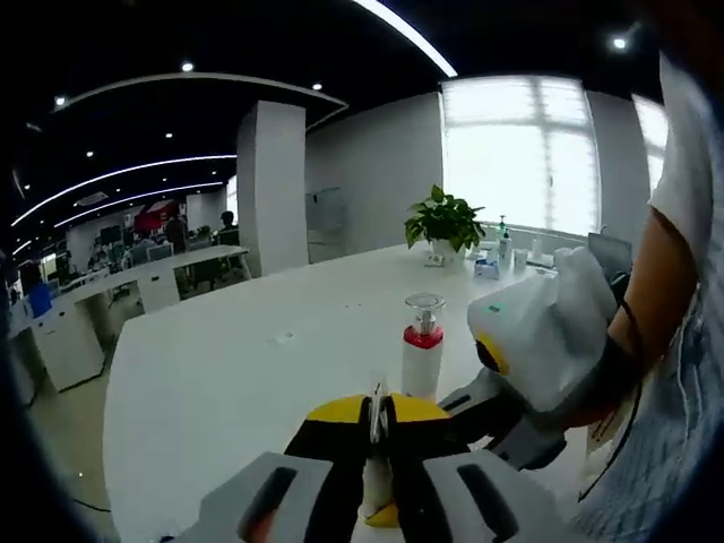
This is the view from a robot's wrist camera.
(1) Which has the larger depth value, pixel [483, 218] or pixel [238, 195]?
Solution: Pixel [238, 195]
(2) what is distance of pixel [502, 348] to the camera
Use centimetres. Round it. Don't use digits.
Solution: Nine centimetres
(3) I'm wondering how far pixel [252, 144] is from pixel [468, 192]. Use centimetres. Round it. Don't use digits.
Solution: Two hundred thirty-five centimetres
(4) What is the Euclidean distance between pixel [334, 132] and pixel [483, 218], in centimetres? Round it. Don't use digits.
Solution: Two hundred thirty-one centimetres
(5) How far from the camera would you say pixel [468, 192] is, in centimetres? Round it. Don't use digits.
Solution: Two hundred nine centimetres
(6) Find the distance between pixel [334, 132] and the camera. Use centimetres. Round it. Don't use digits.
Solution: Two hundred eighty-two centimetres
